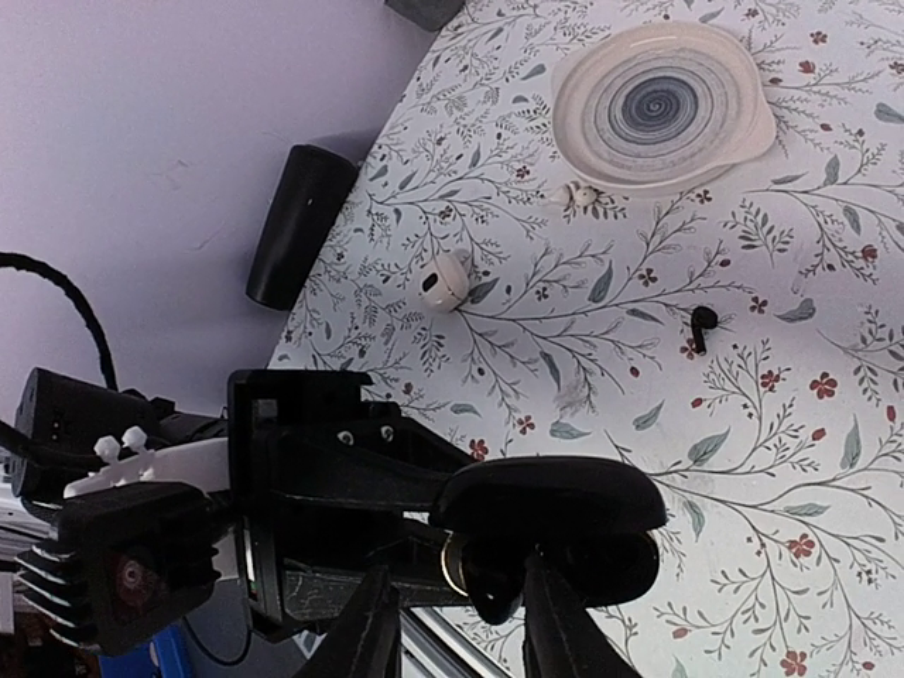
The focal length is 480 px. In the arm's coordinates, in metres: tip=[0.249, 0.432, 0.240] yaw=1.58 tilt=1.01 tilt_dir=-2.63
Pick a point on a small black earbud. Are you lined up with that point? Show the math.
Small black earbud: at (704, 318)
Spot straight below the gripper: (497, 576)
Error right in the picture ~ 0.034 m
Error up in the picture ~ 0.129 m
Picture right, in the arm's axes = (cos(yaw), sin(yaw)) = (cos(1.58), sin(1.58)) = (-0.009, 1.000)
Picture up, in the arm's axes = (-sin(yaw), cos(yaw)) = (-1.000, -0.009)
Move = error right * picture right + error up * picture up = 0.034 * (-0.009, 1.000) + 0.129 * (-1.000, -0.009) = (-0.129, 0.033) m
Goal = tip + move = (0.249, 0.432) + (-0.129, 0.033) = (0.120, 0.465) m
Distance to move = sqrt((-0.129)**2 + 0.033**2) = 0.133 m
Lined up (within 0.02 m)? 0.133 >= 0.02, so no
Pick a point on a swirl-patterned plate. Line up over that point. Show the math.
Swirl-patterned plate: at (660, 106)
Spot straight below the gripper: (497, 576)
Error right in the picture ~ 0.053 m
Error up in the picture ~ 0.315 m
Picture right, in the arm's axes = (cos(yaw), sin(yaw)) = (cos(1.58), sin(1.58)) = (-0.009, 1.000)
Picture up, in the arm's axes = (-sin(yaw), cos(yaw)) = (-1.000, -0.009)
Move = error right * picture right + error up * picture up = 0.053 * (-0.009, 1.000) + 0.315 * (-1.000, -0.009) = (-0.315, 0.050) m
Goal = tip + move = (0.249, 0.432) + (-0.315, 0.050) = (-0.066, 0.482) m
Distance to move = sqrt((-0.315)**2 + 0.050**2) = 0.319 m
Lined up before the move (within 0.02 m)? 0.319 >= 0.02, so no
